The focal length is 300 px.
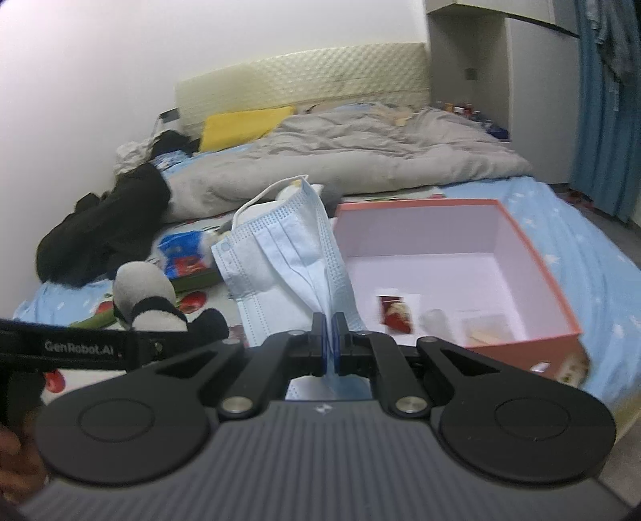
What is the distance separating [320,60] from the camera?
173.0 centimetres

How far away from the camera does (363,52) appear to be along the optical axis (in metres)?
1.69

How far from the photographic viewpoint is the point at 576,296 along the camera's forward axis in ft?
1.25

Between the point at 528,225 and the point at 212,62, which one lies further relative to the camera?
the point at 212,62

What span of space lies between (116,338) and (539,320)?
1.449 feet

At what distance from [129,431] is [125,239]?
2.692ft

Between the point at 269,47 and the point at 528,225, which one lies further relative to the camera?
the point at 269,47

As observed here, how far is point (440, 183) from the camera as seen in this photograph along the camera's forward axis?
815 mm

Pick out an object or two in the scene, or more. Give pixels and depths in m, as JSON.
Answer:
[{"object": "yellow pillow", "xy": [244, 126], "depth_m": 1.757}, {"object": "open orange box", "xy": [537, 257], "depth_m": 0.329}, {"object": "grey quilt", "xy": [361, 160], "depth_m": 0.821}, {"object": "light blue face mask", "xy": [289, 257], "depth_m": 0.180}]

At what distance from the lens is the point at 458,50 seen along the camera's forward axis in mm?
1656

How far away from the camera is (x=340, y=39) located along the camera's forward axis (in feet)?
5.58

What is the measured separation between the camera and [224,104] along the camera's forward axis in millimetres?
1848

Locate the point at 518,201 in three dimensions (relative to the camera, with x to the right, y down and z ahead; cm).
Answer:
(54.0, -13.1, 70.2)

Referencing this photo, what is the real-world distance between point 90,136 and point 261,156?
1.36 m

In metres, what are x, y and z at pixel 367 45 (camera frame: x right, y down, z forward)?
(0.283, -1.375, 1.665)

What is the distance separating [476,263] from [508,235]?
0.10m

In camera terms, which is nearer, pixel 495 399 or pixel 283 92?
pixel 495 399

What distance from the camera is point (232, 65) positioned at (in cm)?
172.7
